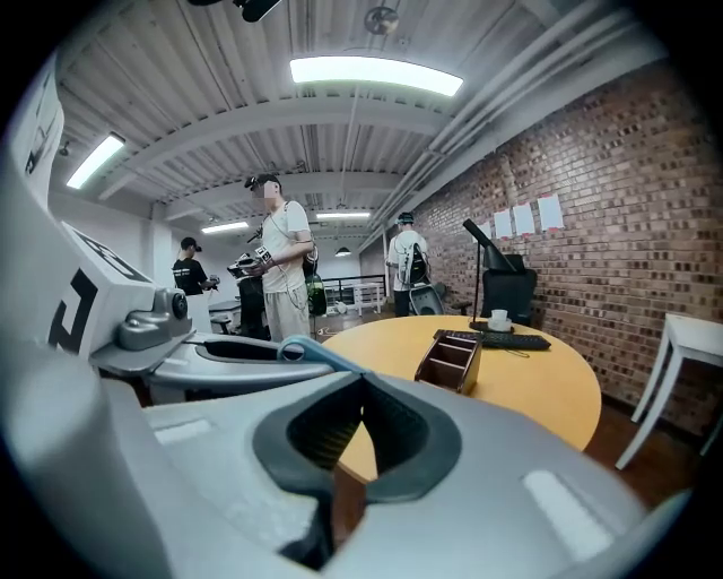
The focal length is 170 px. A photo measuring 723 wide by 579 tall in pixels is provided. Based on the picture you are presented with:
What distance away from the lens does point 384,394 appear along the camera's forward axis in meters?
0.08

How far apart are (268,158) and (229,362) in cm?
328.1

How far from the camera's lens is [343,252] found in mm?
4791

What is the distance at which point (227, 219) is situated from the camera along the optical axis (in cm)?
370.8

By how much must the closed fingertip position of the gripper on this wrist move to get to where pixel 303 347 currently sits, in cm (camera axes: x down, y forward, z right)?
(-1.2, 0.6, -3.5)

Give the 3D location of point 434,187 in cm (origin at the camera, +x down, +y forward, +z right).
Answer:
(-177.8, 260.5, 123.9)

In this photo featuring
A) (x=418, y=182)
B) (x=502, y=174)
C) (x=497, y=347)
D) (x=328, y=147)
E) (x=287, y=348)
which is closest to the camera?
(x=287, y=348)

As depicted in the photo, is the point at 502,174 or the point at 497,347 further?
the point at 502,174

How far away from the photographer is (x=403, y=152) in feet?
7.66

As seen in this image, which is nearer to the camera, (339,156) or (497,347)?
(497,347)

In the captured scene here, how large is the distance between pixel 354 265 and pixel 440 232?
9.674 ft

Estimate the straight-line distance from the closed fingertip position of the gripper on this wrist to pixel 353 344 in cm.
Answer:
63.7

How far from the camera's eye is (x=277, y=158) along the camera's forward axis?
217.5cm

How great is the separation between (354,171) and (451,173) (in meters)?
1.74

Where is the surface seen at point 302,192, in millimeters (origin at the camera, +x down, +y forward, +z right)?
(-1754, 2783, -1125)

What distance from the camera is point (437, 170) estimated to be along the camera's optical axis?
2409 mm

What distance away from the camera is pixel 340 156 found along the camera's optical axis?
237.4cm

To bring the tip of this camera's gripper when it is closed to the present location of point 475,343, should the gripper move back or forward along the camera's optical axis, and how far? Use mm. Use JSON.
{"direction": "forward", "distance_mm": 247}

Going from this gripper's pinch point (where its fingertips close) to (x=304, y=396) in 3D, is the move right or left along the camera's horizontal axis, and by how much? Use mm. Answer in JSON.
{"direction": "left", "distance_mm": 23}

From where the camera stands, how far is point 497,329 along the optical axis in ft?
2.08

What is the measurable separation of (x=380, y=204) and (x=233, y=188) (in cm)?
353.1

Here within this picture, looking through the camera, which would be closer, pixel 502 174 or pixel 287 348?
pixel 287 348

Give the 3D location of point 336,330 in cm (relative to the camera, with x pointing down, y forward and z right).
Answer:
(82.2, 323.5, -53.6)

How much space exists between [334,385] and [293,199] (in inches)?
178.43

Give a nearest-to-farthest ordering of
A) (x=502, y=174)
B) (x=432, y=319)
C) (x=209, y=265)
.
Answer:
(x=432, y=319) → (x=502, y=174) → (x=209, y=265)

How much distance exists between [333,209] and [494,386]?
4.96 metres

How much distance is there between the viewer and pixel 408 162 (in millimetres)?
2610
